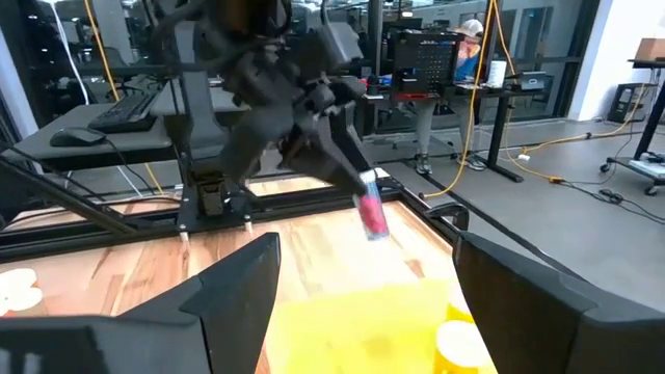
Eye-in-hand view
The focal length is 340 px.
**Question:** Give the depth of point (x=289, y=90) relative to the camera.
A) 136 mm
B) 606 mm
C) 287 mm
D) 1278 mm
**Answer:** C) 287 mm

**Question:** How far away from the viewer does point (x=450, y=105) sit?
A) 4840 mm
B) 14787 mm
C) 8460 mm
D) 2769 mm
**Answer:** D) 2769 mm

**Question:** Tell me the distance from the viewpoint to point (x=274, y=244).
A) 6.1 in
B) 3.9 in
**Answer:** B) 3.9 in

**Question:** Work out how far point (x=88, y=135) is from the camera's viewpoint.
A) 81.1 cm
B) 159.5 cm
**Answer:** A) 81.1 cm

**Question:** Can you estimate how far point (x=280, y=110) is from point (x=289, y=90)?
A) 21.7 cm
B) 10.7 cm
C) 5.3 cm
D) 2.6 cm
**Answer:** D) 2.6 cm

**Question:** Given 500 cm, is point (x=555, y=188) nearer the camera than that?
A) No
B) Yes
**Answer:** B) Yes

